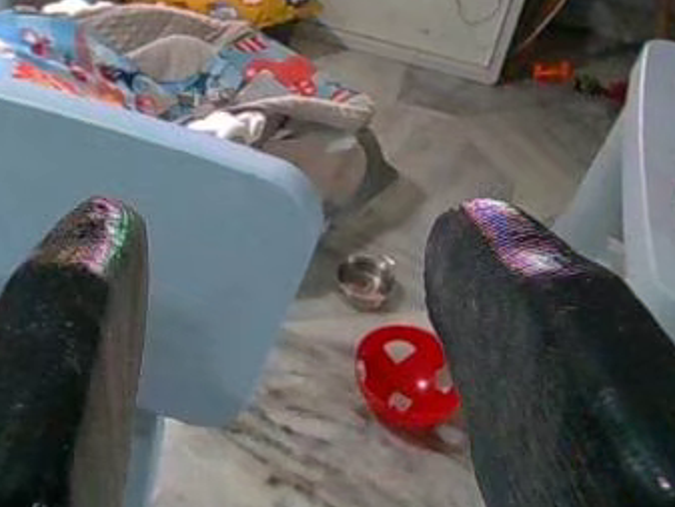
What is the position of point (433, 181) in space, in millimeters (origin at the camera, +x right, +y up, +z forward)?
(156, 122, 1370)

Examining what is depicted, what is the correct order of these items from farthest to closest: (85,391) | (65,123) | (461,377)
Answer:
(65,123) → (461,377) → (85,391)

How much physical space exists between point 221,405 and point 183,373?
0.030 meters

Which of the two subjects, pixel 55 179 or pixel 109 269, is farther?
pixel 55 179

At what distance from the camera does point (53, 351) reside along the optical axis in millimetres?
62

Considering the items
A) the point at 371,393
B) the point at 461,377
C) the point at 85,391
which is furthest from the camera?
the point at 371,393

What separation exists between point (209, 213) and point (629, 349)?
36.3 cm

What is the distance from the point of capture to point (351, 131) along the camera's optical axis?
1.136 m

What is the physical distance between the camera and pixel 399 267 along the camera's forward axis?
47.86 inches

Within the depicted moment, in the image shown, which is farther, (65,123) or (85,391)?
(65,123)

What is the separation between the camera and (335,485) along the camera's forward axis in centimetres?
96.2

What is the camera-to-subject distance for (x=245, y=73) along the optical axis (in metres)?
1.204

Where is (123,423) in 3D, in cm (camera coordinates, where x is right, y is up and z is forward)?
(-2.1, -1.7, 7.8)

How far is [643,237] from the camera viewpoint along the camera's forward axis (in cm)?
72.6

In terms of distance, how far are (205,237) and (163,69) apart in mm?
799

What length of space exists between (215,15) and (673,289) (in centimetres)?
94.0

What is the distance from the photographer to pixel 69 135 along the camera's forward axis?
0.407 m

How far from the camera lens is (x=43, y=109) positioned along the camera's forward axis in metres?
0.402

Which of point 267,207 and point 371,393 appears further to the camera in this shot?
point 371,393

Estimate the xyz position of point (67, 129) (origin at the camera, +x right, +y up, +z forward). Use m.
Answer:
(-0.142, 0.065, 0.406)

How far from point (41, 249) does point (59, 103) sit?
1.183 feet

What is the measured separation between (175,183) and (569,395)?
36.2 centimetres

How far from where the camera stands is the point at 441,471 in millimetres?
1013
